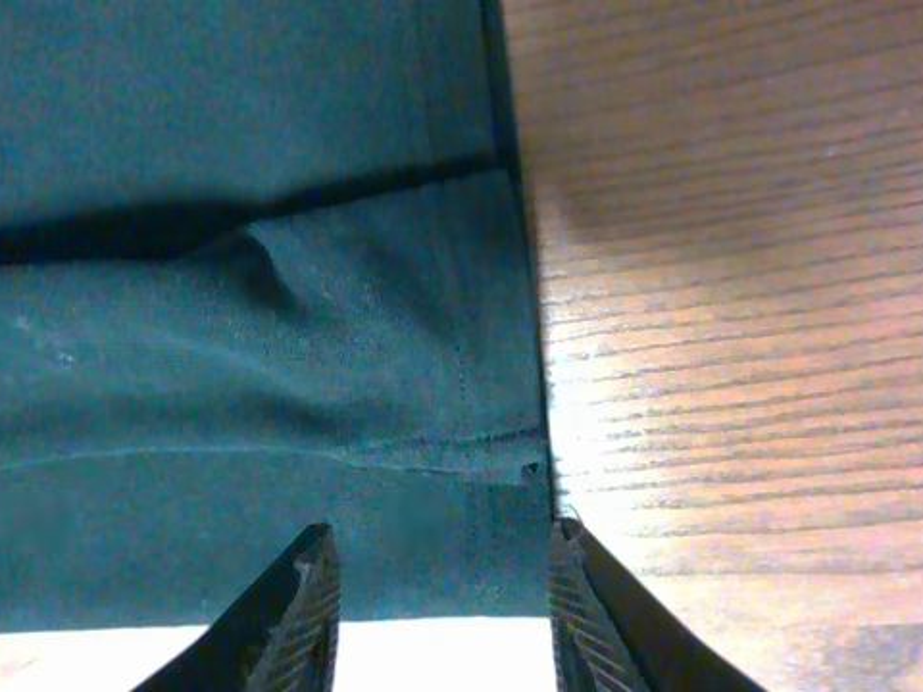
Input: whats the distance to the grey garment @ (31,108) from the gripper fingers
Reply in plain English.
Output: The distance separating the grey garment @ (31,108) from the fingertips is 15.4 cm.
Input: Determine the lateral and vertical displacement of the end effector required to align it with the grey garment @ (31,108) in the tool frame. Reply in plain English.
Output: The sideways and vertical offset from the gripper's axis to the grey garment @ (31,108) is 10.4 cm left and 6.0 cm up.
